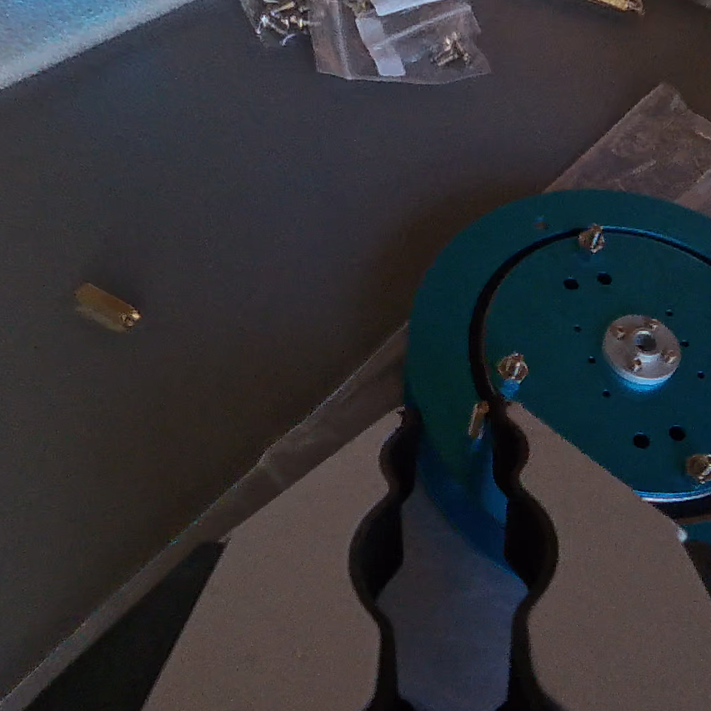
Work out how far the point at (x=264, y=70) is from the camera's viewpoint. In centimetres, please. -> About 27 cm.
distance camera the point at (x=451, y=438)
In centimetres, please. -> 15 cm or so.
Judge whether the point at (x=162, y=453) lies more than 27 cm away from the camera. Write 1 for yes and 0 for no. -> 0
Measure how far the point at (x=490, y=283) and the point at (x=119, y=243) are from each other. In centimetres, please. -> approx 11 cm
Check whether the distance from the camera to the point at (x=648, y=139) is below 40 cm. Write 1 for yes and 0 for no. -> 1
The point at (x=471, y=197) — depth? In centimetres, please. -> 23 cm.
